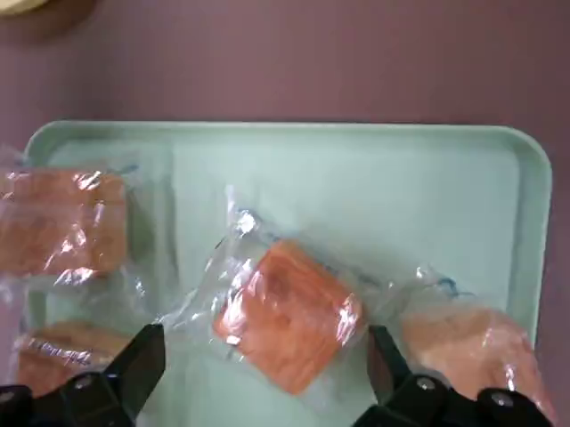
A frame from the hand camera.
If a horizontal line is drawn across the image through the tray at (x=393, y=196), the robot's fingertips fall below it.
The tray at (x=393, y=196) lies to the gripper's right.
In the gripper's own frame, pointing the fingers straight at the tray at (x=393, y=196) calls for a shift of 7.9 cm to the right and 5.5 cm up.
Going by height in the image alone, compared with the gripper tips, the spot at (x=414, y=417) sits lower.
